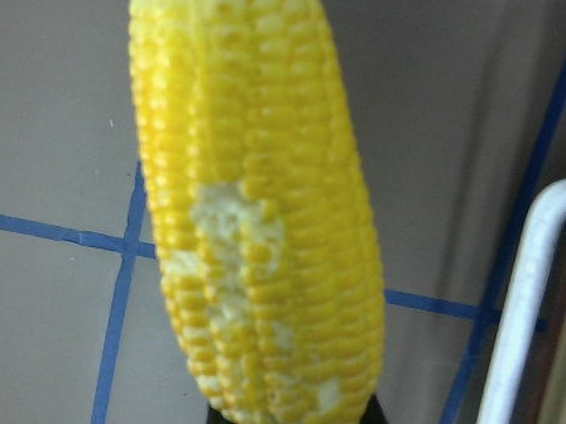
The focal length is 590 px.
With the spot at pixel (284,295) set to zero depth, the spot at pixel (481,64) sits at 27 centimeters.
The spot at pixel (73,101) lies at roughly 37 centimeters from the camera.
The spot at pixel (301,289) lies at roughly 12 centimeters from the camera.
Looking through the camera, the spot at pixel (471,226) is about 41 centimeters away.
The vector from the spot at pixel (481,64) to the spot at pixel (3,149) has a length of 32 centimeters.
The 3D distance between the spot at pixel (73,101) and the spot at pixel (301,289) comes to 30 centimeters.
